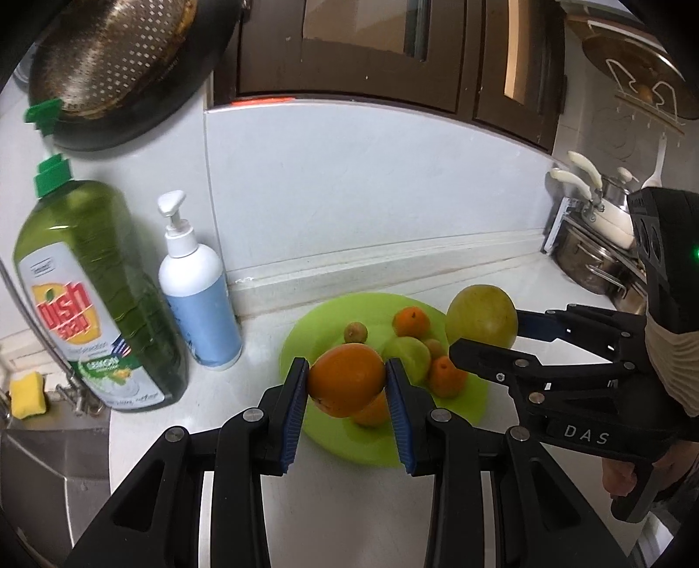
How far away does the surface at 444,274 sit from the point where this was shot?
The depth is 442 millimetres.
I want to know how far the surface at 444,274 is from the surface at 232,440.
Roughly 436 millimetres.
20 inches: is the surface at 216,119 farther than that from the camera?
no
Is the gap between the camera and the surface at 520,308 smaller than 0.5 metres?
yes
